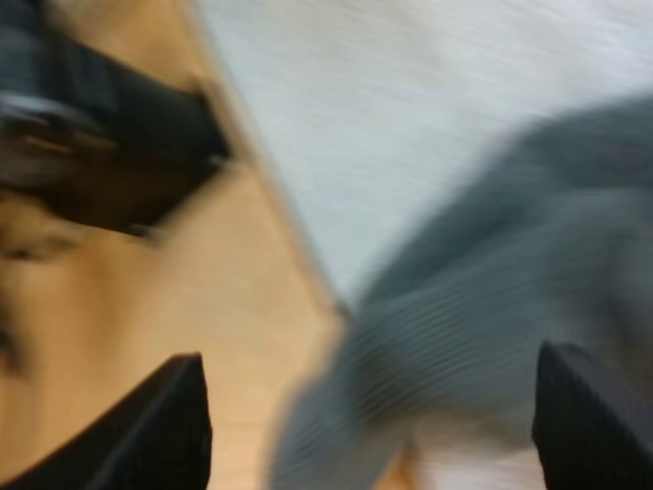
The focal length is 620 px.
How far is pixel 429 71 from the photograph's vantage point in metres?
0.319

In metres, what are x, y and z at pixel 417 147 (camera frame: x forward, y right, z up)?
(0.314, 0.042, 0.054)

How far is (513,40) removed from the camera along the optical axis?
29.9 cm

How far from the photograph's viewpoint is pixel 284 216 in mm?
349

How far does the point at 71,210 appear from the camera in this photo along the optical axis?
353 millimetres

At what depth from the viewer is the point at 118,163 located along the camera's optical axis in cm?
33.1

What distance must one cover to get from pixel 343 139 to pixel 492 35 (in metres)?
0.091

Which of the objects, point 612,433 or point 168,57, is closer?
point 612,433

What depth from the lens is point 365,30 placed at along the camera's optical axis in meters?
0.345

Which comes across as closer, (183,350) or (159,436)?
(159,436)

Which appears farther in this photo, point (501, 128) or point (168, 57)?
point (168, 57)

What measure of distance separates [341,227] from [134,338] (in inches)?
6.28

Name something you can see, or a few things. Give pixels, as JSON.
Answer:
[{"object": "towel", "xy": [480, 307]}]

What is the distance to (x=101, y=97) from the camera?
307mm

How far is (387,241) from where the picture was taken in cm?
31.3

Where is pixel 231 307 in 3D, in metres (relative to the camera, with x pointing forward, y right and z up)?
(0.358, -0.059, -0.031)

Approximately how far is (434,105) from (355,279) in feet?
0.316

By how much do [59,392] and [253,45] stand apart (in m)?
0.262
